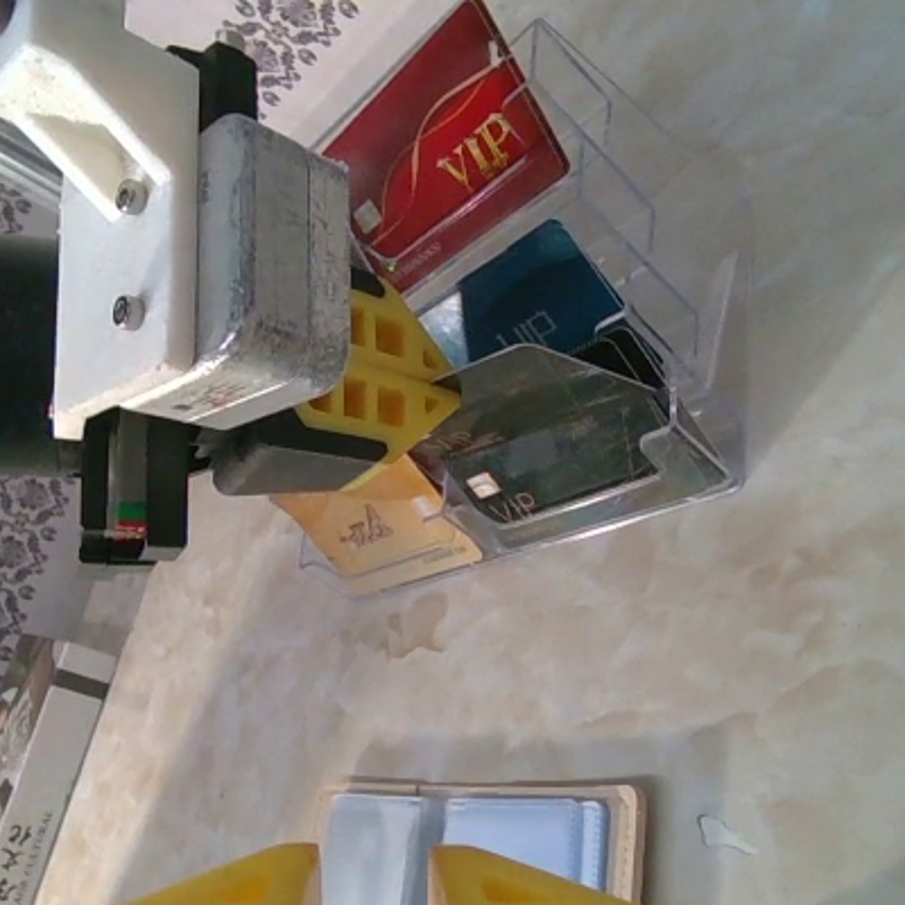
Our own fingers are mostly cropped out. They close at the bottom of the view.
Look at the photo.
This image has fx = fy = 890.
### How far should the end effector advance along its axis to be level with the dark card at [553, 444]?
Still 18.9 centimeters.

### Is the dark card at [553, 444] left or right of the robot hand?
Pretty sure it's right.

